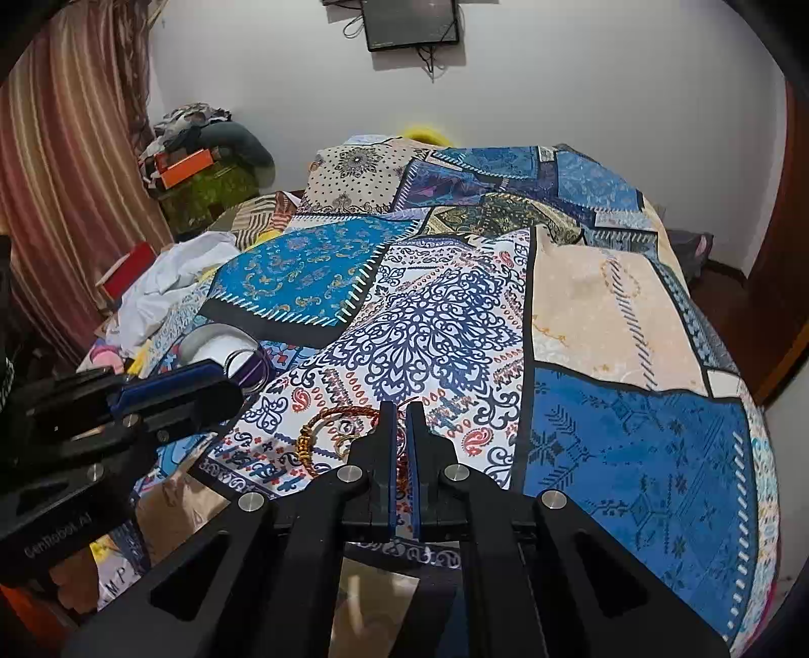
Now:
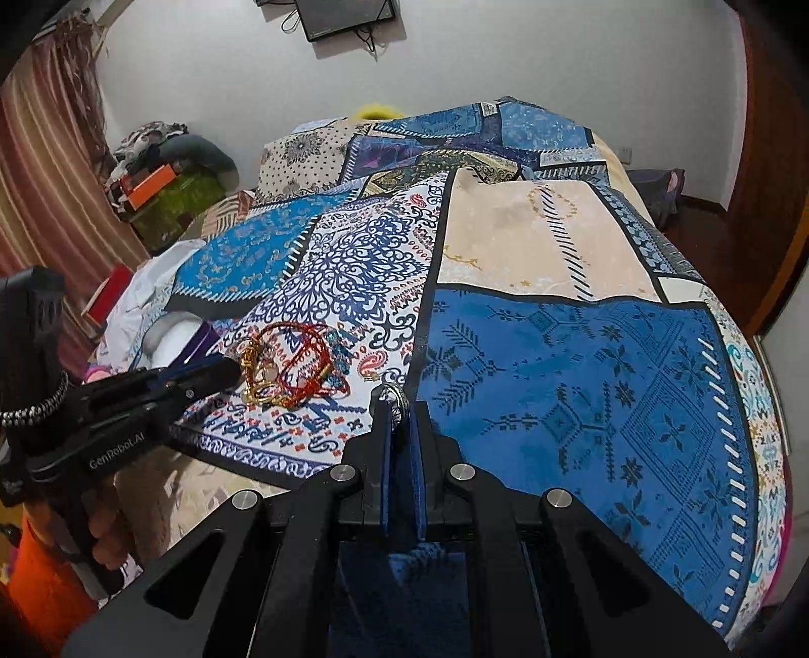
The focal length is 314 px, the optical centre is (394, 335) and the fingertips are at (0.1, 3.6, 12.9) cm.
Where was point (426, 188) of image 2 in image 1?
[512, 245]
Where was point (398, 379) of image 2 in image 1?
[504, 459]
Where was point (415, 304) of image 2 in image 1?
[518, 382]
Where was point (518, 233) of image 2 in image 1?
[593, 308]
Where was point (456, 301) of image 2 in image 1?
[555, 383]
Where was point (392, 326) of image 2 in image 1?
[497, 403]
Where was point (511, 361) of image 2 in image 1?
[600, 448]
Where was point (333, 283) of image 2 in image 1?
[429, 340]
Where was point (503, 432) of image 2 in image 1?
[605, 517]
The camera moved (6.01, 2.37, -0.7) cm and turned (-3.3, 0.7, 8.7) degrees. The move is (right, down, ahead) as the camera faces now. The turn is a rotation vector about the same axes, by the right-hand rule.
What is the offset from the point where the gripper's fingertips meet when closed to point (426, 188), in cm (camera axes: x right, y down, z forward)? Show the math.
Same point in image 1: (512, 245)
Lens distortion: too large to triangulate
Depth by eye ~ 26.5 cm
Right of the camera ~ 3.0 cm
Down from the camera ~ -13.5 cm
Offset = (right, down, depth) - fingertips = (3.0, -13.5, 26.5) - (0.1, 3.6, 12.9) = (2.9, -17.1, 13.6) cm
Between the fingers? no
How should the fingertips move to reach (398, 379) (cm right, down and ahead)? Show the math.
Same point in image 1: (504, 459)
Lens distortion: too large to triangulate
Depth by eye ~ 15.2 cm
Right of the camera = (x - centre x) * depth / focal length = (398 - 394) * 15.2 / 314 = 0.2 cm
Down from the camera = (y - centre y) * depth / focal length = (379 - 335) * 15.2 / 314 = 2.1 cm
Offset = (right, down, depth) - fingertips = (0.2, 2.1, 15.2) - (0.1, 3.6, 12.9) = (0.1, -1.5, 2.3) cm
Between the fingers? no
